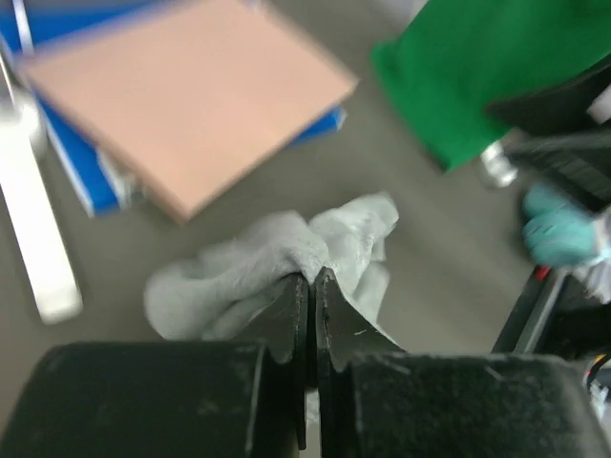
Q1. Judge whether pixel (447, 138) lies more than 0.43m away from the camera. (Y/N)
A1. Y

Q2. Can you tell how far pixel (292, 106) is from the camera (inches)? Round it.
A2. 18in

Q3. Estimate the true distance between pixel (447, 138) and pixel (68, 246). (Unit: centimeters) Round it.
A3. 50cm

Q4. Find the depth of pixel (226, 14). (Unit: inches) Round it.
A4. 19in

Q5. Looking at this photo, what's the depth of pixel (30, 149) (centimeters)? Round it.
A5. 33cm

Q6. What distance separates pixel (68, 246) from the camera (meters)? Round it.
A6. 0.33m

